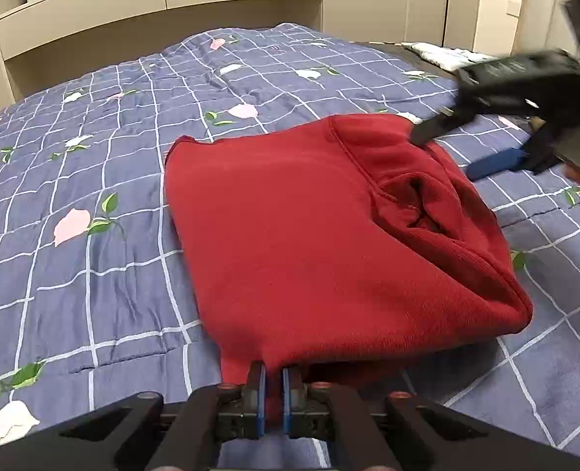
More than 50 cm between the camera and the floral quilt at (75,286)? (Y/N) N.
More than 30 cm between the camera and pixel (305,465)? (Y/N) N.
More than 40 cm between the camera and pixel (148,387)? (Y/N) N.
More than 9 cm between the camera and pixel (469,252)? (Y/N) Y.
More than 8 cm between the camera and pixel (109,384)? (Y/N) Y.
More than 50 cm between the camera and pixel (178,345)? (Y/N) N.
